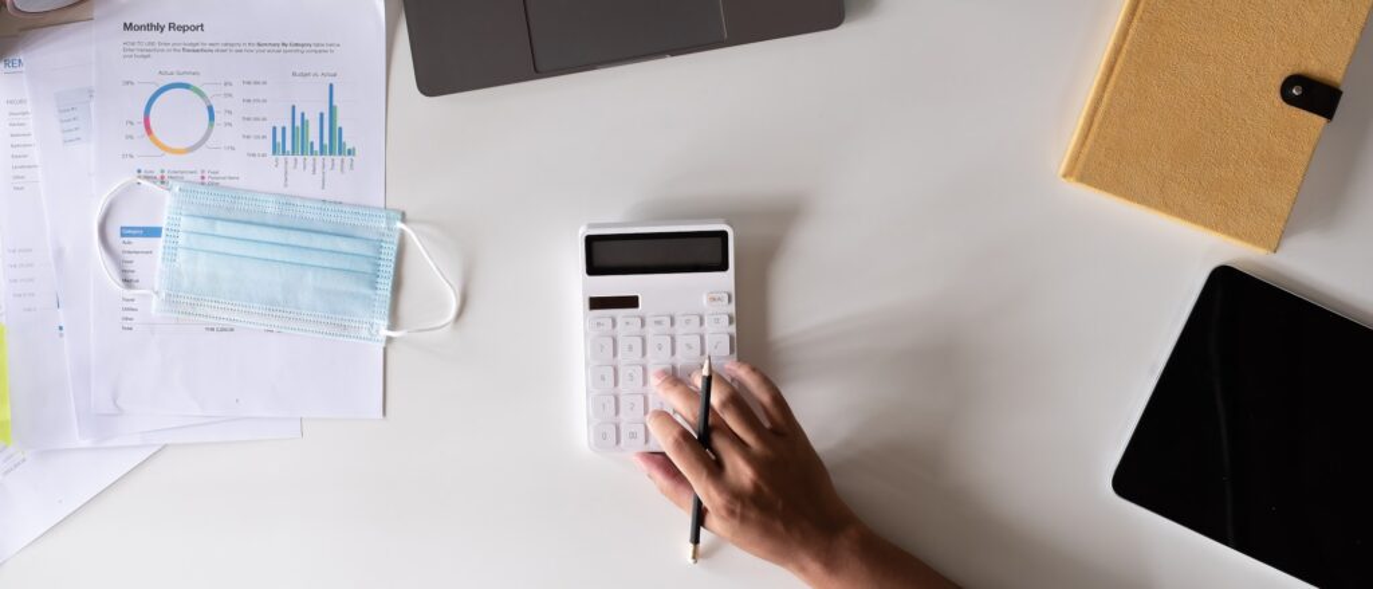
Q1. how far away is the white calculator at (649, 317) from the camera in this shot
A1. 0.703 m.

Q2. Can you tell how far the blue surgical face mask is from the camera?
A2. 0.725 m.

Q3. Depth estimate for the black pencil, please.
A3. 0.676 m.

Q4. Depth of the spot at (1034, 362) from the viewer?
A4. 0.732 m.

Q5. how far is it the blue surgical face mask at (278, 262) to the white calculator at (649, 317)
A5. 0.279 m.

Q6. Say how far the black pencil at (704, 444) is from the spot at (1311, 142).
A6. 0.482 m.

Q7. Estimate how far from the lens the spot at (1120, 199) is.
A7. 0.714 m.

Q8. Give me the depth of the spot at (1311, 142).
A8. 0.699 m.

